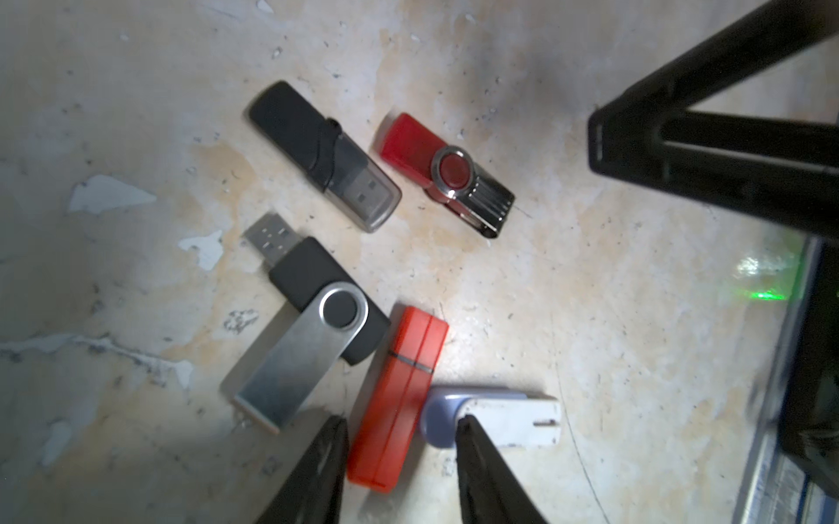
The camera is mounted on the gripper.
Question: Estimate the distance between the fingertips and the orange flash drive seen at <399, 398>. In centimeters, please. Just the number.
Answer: 1.2

